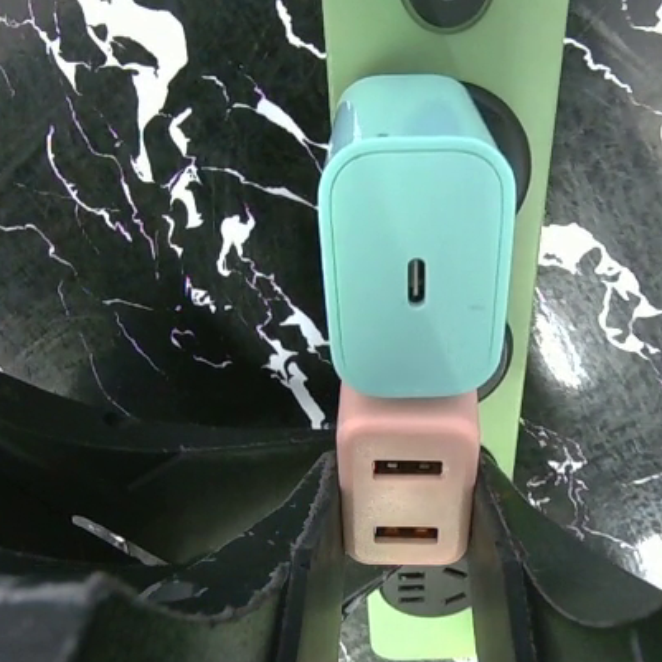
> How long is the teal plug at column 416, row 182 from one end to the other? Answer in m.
approx. 0.060 m
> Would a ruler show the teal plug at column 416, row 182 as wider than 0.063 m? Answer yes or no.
no
